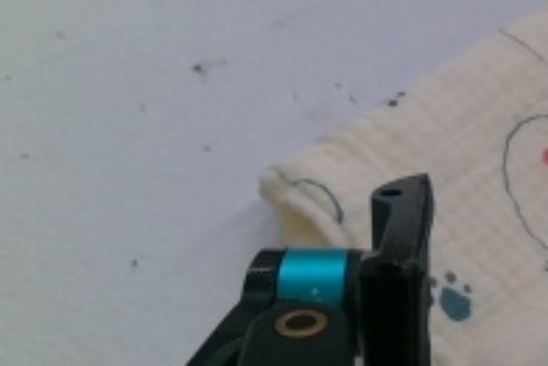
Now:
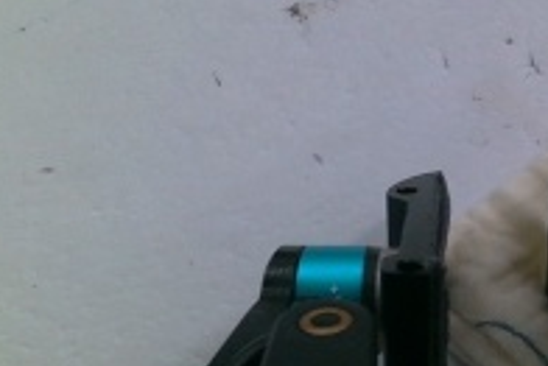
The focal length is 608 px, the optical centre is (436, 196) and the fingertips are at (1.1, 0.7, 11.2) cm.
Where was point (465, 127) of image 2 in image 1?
[304, 131]
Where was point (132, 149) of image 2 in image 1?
[84, 145]
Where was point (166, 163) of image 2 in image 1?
[106, 153]
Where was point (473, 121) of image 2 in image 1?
[309, 129]
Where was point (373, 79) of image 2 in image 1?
[246, 106]
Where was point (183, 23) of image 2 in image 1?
[121, 74]
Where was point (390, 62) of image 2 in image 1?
[258, 97]
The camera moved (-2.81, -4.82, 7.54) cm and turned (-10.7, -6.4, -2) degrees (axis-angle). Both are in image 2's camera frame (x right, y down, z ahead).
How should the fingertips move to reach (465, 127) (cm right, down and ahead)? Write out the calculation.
Same point in image 1: (304, 131)
Lens distortion: small
With the camera's turn undone = (304, 131) rotated by (10.7, 6.4, 2) degrees = (375, 11)
Disparity in y = 11 - 127 = -116 px
Pixels from centre = 11 - 196 = -185 px
Depth = (focal length · move down - pixels from centre · move ahead) / disparity = (608 · (-4.82) - (-185) · 7.54) / (-116) = (-2930.56 - (-1394.9)) / (-116) = -1535.66 / (-116) = 13.2 cm
Right of the camera = (x - centre x) · depth / focal length = (465 - 436) · 13.2 / 608 = 0.6 cm
Down from the camera = (y - centre y) · depth / focal length = (127 - 196) · 13.2 / 608 = -1.5 cm
From the fingertips = (right, down, depth) - fingertips = (0.6, -1.5, 13.2) - (1.1, 0.7, 11.2) = (-0.5, -2.2, 2.0) cm
If I closed now, would that point be between the fingertips? no
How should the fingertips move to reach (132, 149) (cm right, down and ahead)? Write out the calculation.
Same point in image 1: (84, 145)
Lens distortion: small
With the camera's turn undone = (84, 145) rotated by (10.7, 6.4, 2) degrees = (163, 23)
Disparity in y = 23 - 149 = -126 px
Pixels from centre = 23 - 196 = -173 px
Depth = (focal length · move down - pixels from centre · move ahead) / disparity = (608 · (-4.82) - (-173) · 7.54) / (-126) = (-2930.56 - (-1304.42)) / (-126) = -1626.14 / (-126) = 12.9 cm
Right of the camera = (x - centre x) · depth / focal length = (132 - 436) · 12.9 / 608 = -6.5 cm
Down from the camera = (y - centre y) · depth / focal length = (149 - 196) · 12.9 / 608 = -1.0 cm
From the fingertips = (right, down, depth) - fingertips = (-6.5, -1.0, 12.9) - (1.1, 0.7, 11.2) = (-7.6, -1.7, 1.7) cm
If I closed now, would that point be between the fingertips? no
